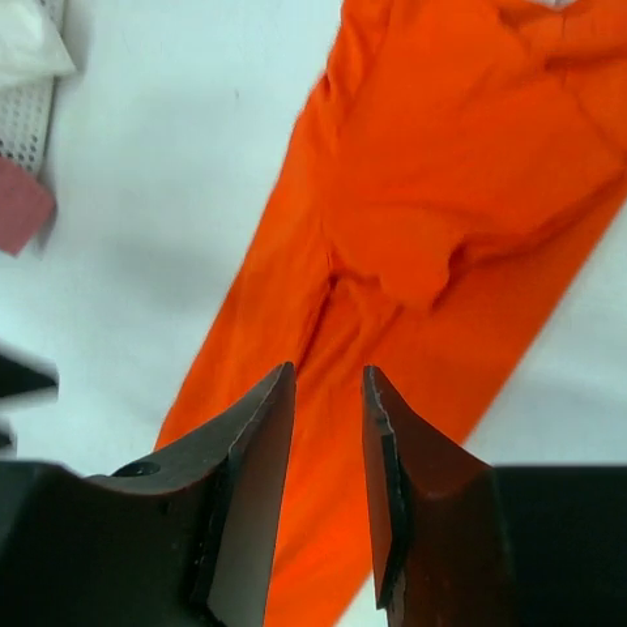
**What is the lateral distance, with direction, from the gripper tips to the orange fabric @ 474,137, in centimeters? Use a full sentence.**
Lining my fingers up with the orange fabric @ 474,137 takes a sideways move of 7.6 cm to the right.

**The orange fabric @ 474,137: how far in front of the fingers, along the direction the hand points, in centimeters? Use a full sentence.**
Projected onto the approach axis, the distance from the fingertips to the orange fabric @ 474,137 comes to 18.0 cm.

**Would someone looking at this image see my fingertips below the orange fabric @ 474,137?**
Yes.

